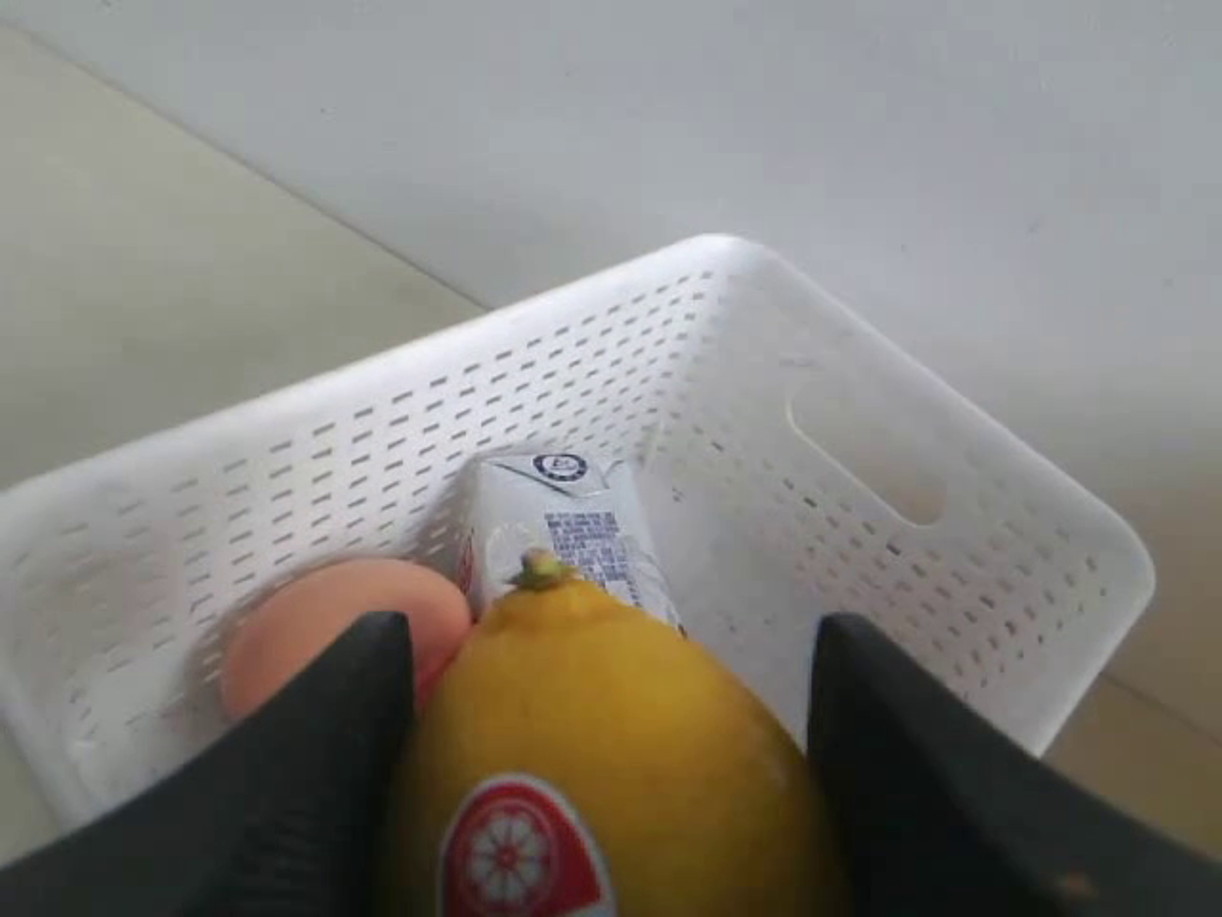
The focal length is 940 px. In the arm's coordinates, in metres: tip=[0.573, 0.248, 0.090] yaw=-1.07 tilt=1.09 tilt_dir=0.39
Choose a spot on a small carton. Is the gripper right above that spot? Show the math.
Small carton: pixel (556, 526)
Where the gripper would land: below the picture
Offset right in the picture ≈ 0.005 m
Offset up in the picture ≈ 0.080 m
Picture right, in the arm's axes = (cos(yaw), sin(yaw)) = (cos(-1.07), sin(-1.07)) = (0.480, -0.877)
Picture up, in the arm's axes = (-sin(yaw), cos(yaw)) = (0.877, 0.480)
Move = offset right · picture right + offset up · picture up = 0.005 · (0.480, -0.877) + 0.080 · (0.877, 0.480) = (0.073, 0.034) m
Target = tip + move = (0.573, 0.248) + (0.073, 0.034) = (0.646, 0.282) m
Length of the move = √(0.073² + 0.034²) = 0.081 m
Lined up (within 0.02 m)? 0.081 ≥ 0.02, so no
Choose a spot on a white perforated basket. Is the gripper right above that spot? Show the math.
White perforated basket: pixel (917, 480)
Where the gripper would land: below the picture
Offset right in the picture ≈ 0.104 m
Offset up in the picture ≈ 0.105 m
Picture right, in the arm's axes = (cos(yaw), sin(yaw)) = (cos(-1.07), sin(-1.07)) = (0.480, -0.877)
Picture up, in the arm's axes = (-sin(yaw), cos(yaw)) = (0.877, 0.480)
Move = offset right · picture right + offset up · picture up = 0.104 · (0.480, -0.877) + 0.105 · (0.877, 0.480) = (0.142, -0.041) m
Target = tip + move = (0.573, 0.248) + (0.142, -0.041) = (0.715, 0.207) m
Length of the move = √(0.142² + (-0.041)²) = 0.148 m
Lined up (within 0.02 m)? 0.148 ≥ 0.02, so no
